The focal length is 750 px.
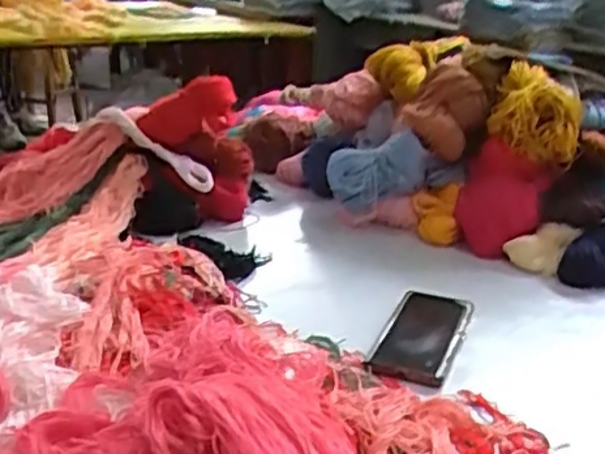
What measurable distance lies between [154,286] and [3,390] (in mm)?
187

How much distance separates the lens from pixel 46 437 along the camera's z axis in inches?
20.02

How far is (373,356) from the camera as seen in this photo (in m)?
0.709

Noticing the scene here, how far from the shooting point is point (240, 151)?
102.8cm

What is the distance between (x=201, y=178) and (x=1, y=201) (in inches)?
9.86

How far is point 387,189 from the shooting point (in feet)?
3.237

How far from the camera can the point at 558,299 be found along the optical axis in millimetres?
851

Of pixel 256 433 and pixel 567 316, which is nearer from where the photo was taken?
pixel 256 433

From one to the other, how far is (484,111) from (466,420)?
20.34 inches

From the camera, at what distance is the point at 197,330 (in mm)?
565

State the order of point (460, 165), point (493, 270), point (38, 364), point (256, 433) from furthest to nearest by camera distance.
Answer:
1. point (460, 165)
2. point (493, 270)
3. point (38, 364)
4. point (256, 433)

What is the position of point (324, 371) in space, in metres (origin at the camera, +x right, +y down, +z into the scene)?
(0.017, 0.112, 0.580)

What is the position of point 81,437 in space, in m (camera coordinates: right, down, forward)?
(-0.142, 0.136, 0.491)

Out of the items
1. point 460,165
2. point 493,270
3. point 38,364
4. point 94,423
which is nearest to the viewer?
point 94,423

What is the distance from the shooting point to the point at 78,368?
1.937 ft

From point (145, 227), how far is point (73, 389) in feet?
1.457

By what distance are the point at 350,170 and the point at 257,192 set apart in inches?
7.73

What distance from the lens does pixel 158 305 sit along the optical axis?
0.661 m

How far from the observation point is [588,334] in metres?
0.783

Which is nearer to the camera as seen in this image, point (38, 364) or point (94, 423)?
point (94, 423)

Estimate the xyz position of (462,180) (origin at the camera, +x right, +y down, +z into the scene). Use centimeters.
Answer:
(22.1, -6.4, 102.7)

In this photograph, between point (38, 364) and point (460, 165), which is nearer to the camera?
point (38, 364)

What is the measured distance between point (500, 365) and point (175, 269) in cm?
33.0
